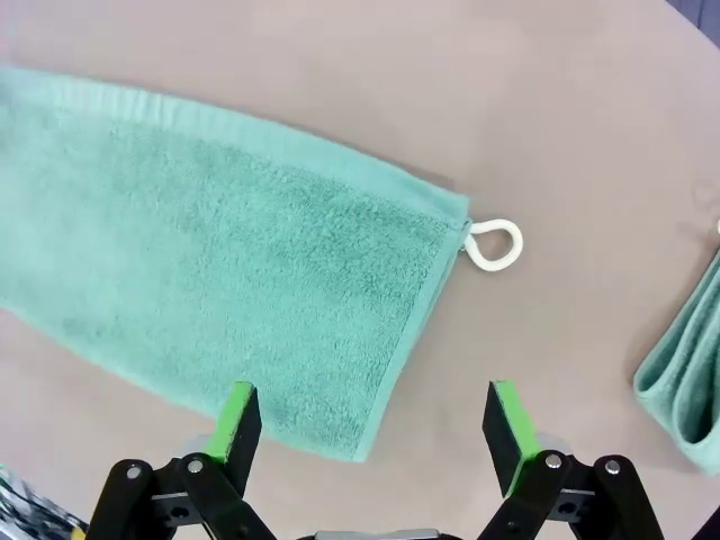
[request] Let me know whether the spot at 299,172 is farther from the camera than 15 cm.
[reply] Yes.
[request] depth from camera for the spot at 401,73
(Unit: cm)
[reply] 18.7 cm.
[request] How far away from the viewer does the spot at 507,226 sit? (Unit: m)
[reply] 0.205 m.
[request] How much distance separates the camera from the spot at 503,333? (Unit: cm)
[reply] 22.2 cm.
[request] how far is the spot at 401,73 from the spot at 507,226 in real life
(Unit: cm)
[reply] 9.7 cm.
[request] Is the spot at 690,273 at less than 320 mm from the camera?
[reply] Yes.
